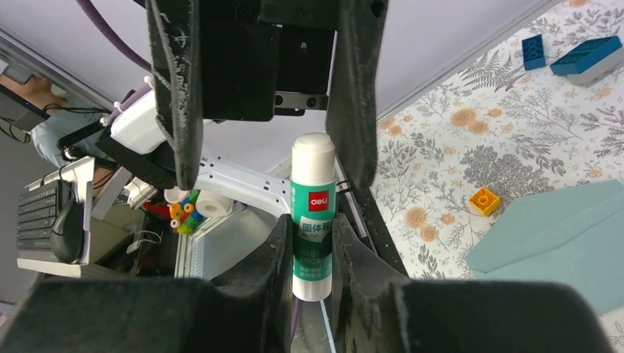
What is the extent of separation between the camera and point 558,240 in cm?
42.2

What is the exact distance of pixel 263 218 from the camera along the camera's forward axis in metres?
0.817

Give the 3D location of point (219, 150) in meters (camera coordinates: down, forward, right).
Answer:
(-0.077, 0.820, -0.246)

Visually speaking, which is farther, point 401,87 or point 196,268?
point 196,268

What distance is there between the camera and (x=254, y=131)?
0.798 m

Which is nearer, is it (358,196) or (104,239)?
(358,196)

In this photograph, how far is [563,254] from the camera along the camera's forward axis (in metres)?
0.411

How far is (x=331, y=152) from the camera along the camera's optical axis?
0.417 feet

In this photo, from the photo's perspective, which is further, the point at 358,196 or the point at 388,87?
the point at 388,87

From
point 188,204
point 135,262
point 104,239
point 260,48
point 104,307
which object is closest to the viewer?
point 104,307

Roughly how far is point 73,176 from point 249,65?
0.558m

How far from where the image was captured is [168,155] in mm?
473

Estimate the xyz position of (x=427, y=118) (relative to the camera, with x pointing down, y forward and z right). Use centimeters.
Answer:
(-12.8, 66.4, 23.6)

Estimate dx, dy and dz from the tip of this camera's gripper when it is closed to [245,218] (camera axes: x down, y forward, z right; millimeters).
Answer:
(86, 713, -188)

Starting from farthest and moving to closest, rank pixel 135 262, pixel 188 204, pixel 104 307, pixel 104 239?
pixel 104 239
pixel 135 262
pixel 188 204
pixel 104 307

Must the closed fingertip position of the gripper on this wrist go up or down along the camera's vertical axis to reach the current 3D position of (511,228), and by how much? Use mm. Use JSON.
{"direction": "down", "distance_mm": 52}

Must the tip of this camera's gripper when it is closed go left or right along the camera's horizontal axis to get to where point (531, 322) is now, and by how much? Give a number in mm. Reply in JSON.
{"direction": "right", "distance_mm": 22}

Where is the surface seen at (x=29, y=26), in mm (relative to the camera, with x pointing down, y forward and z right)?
(-270, 553, -501)

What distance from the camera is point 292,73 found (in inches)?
7.05

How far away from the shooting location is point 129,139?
16.15 inches

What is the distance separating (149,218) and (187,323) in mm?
3024

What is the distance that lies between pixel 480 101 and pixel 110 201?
0.804 metres

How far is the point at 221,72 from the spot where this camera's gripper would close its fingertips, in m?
0.089

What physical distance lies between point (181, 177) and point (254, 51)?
0.283ft

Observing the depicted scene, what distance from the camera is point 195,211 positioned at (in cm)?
97.2

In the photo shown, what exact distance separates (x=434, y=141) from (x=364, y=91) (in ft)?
1.786

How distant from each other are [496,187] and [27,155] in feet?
8.193
